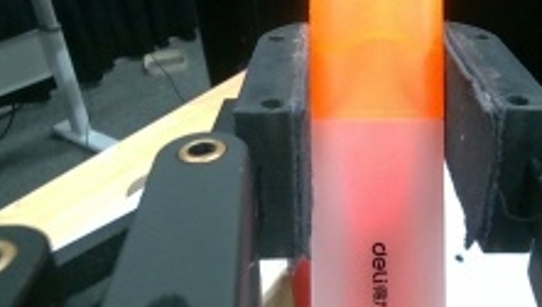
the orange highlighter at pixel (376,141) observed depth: 0.10 metres
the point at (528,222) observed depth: 0.08 metres
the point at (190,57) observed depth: 2.36 metres
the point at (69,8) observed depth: 2.01 metres
